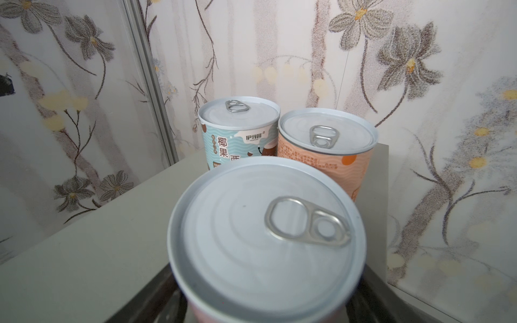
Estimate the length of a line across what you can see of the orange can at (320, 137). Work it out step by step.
Physical size: about 7.6 cm
Endpoints: (283, 115), (368, 165)
Size in the image = sqrt((368 - 283)^2 + (165 - 115)^2) = 99 px
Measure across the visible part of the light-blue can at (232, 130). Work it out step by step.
Physical size: about 6.5 cm
Endpoints: (203, 136), (278, 121)
Size in the image = sqrt((278 - 203)^2 + (136 - 121)^2) = 76 px
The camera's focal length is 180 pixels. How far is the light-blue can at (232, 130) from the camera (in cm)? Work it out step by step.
Depth = focal length * physical size / size in the image = 180 * 6.5 / 76 = 15.4 cm
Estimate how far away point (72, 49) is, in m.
0.461
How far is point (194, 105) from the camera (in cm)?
59.1
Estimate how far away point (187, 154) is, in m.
0.732
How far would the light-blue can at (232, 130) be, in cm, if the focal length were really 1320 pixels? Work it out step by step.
Depth = focal length * physical size / size in the image = 1320 * 6.5 / 76 = 112.9 cm
